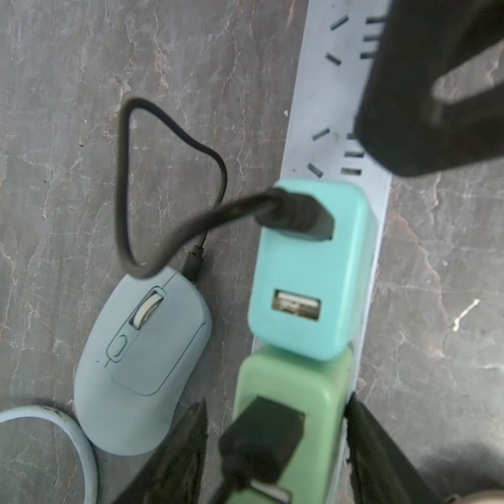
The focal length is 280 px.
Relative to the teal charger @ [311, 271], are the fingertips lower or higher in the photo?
In the photo, the fingertips appear lower than the teal charger @ [311, 271].

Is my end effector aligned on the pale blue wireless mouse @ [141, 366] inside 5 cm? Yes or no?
No.

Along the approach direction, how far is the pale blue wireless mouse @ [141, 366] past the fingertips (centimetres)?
Estimated 3.7 cm.

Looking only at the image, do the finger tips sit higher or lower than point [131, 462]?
In the image, the finger tips appear higher than point [131, 462].

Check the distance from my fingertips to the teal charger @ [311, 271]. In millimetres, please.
Distance is 54 mm.

